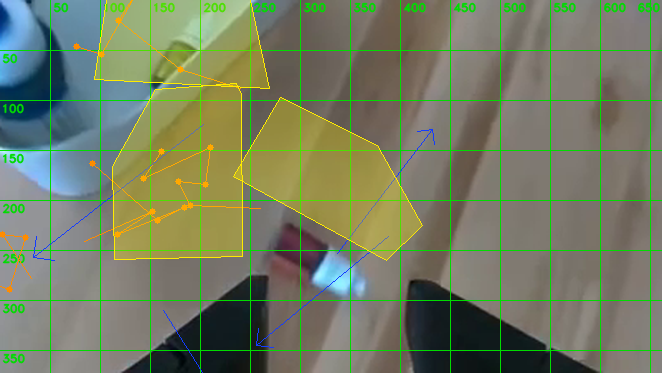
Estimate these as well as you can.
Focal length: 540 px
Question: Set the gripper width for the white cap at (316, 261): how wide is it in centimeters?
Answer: About 2.0 cm.

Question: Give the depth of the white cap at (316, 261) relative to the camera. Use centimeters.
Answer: About 25.0 cm.

